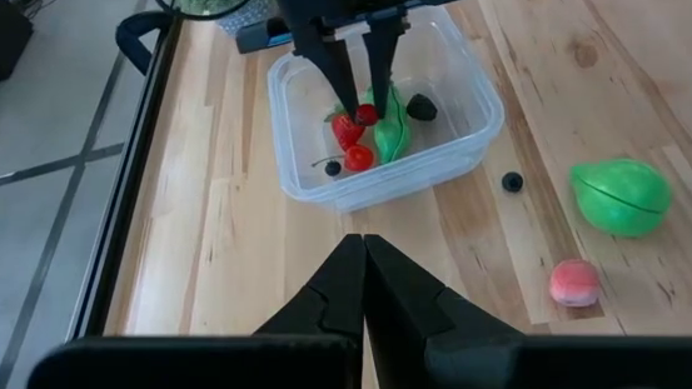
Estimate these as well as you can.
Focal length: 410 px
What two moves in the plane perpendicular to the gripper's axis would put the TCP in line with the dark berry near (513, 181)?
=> Go 12.8 centimeters right and 4.8 centimeters down.
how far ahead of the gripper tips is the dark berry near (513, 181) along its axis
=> 19.6 centimeters in the pointing direction.
